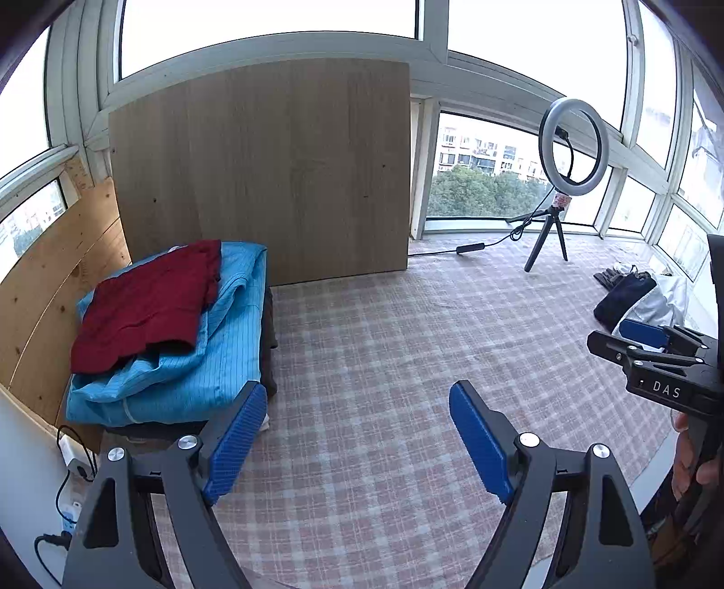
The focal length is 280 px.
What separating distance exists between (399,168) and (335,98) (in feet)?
0.536

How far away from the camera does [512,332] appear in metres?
0.433

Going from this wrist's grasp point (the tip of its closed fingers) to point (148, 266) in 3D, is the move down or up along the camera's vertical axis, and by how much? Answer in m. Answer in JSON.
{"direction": "up", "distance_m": 0.086}

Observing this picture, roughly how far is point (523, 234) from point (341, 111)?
0.630m

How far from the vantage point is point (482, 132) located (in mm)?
522

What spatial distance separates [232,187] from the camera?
1.236ft

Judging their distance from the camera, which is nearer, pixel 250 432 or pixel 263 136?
pixel 250 432

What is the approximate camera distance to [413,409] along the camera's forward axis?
33.6 cm

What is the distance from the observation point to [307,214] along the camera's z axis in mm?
435

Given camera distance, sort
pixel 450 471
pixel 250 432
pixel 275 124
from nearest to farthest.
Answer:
pixel 250 432, pixel 450 471, pixel 275 124

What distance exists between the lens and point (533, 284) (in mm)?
536

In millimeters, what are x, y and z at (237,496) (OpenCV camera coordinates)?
(-140, 219, 240)

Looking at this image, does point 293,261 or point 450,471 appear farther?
point 293,261

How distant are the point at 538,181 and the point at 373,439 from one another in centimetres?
82.1

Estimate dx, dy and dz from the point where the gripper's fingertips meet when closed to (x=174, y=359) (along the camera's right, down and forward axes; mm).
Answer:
(-158, 11, 67)

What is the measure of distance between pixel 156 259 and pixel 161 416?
204 mm

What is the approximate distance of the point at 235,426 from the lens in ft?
0.261

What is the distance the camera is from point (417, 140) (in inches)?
18.80

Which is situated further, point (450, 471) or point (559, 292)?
point (559, 292)

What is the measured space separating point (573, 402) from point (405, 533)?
32.5 cm

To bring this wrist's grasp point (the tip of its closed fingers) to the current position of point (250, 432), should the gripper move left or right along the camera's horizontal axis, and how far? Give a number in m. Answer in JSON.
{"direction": "left", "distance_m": 0.040}

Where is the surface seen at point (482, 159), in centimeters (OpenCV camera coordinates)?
(31.0, -36.8, 57.7)

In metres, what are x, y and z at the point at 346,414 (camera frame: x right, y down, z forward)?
(-0.015, 0.136, 0.329)

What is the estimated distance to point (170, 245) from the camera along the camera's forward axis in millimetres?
390

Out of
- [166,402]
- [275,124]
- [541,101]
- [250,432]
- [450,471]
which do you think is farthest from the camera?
[541,101]

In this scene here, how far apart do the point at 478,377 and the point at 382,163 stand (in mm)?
374

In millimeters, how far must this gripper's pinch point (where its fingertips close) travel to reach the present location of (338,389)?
239
